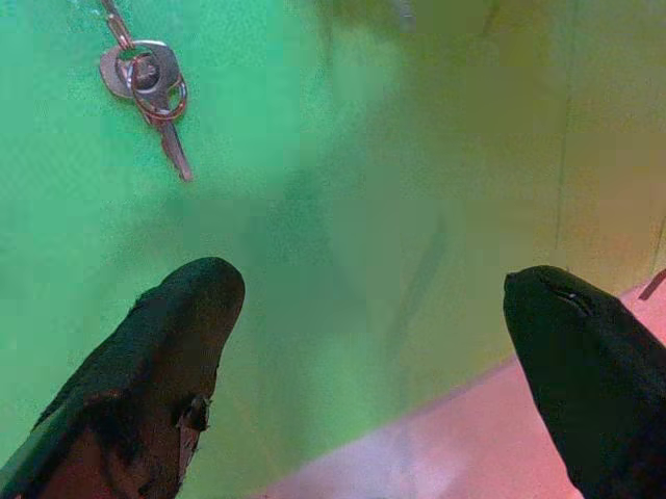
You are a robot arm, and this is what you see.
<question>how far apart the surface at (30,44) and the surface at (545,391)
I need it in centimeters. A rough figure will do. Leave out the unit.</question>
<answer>18</answer>
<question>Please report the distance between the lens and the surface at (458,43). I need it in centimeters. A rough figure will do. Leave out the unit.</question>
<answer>20</answer>
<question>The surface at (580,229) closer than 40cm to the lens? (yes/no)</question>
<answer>yes</answer>
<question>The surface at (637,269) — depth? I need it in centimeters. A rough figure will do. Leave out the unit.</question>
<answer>37</answer>
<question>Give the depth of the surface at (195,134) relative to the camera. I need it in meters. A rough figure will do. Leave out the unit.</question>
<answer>0.17</answer>
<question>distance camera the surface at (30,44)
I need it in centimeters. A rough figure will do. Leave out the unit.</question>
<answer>14</answer>
